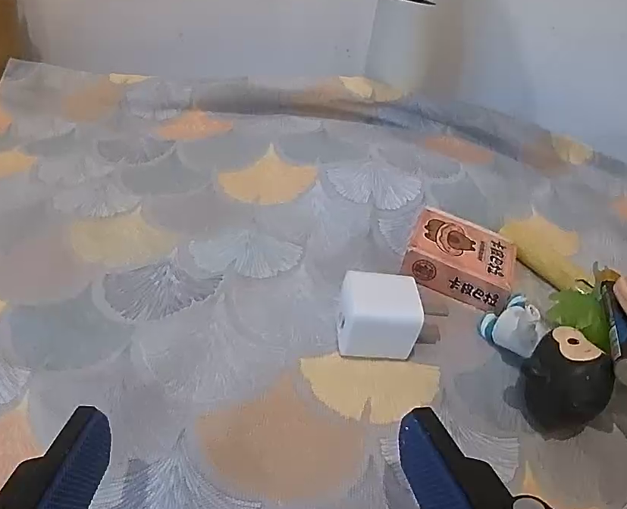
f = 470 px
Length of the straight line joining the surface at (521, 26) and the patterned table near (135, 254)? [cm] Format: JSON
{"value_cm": 38.8}
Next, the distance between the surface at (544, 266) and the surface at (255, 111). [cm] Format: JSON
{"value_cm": 22.1}
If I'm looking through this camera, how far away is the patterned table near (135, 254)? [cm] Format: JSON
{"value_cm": 21.4}
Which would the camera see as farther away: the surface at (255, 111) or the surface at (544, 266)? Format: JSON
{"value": "surface at (255, 111)"}
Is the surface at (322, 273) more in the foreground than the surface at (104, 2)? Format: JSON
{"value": true}
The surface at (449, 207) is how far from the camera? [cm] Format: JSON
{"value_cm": 27.1}
